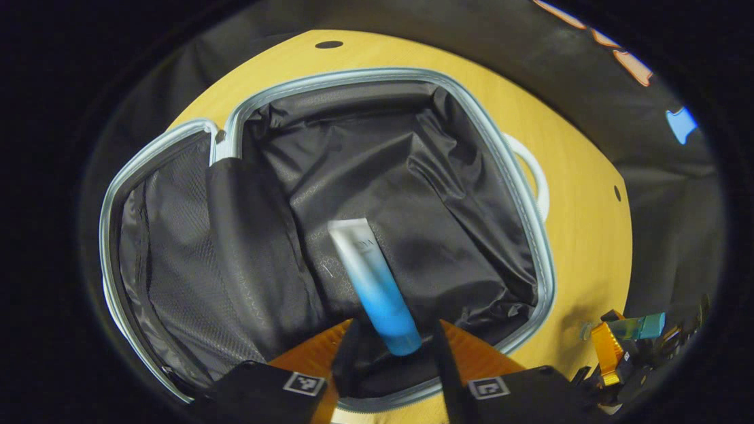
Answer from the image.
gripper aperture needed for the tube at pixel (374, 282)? roughly 0.03 meters
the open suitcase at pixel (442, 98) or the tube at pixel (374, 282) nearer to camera the tube
